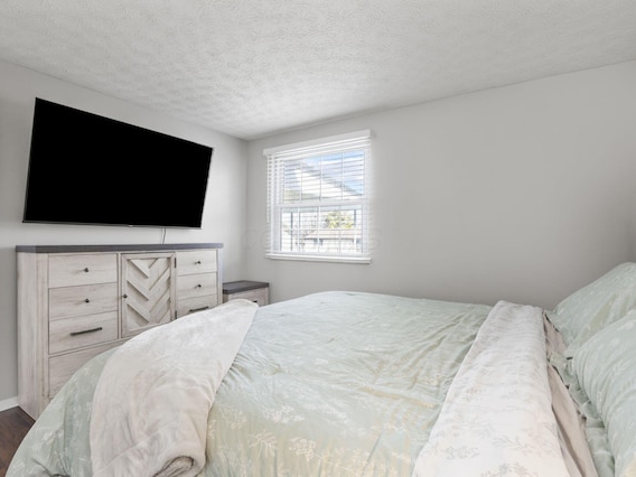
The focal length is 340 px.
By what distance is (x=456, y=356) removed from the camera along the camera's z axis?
1.30 meters

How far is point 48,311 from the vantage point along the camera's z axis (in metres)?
2.11

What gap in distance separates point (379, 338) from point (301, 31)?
1743 millimetres

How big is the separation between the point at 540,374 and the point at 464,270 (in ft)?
6.24

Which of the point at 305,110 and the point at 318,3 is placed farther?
the point at 305,110

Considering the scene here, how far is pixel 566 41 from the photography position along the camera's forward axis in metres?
2.10

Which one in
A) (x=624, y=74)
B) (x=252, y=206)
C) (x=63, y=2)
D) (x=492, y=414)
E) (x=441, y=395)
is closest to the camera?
(x=492, y=414)

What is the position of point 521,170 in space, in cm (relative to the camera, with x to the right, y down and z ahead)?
(153, -51, 260)

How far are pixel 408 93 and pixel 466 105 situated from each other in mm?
480

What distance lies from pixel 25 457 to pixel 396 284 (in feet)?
8.67

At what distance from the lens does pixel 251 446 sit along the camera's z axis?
861mm

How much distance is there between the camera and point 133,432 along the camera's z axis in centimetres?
96

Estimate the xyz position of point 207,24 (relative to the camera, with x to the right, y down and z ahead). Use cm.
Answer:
(-62, -120, 188)

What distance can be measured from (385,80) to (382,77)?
5 cm

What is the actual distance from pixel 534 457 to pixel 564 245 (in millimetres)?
2295

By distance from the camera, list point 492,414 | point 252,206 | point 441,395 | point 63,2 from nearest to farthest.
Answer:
point 492,414 → point 441,395 → point 63,2 → point 252,206

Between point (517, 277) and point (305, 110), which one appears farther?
point (305, 110)

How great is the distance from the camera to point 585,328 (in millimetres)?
1336

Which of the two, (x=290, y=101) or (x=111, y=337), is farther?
(x=290, y=101)

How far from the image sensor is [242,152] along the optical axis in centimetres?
409

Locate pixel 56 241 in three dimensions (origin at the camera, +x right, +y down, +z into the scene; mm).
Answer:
(-1998, 21, 2543)

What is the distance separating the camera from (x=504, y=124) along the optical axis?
266cm

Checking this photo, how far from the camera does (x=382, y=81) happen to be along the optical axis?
2597mm
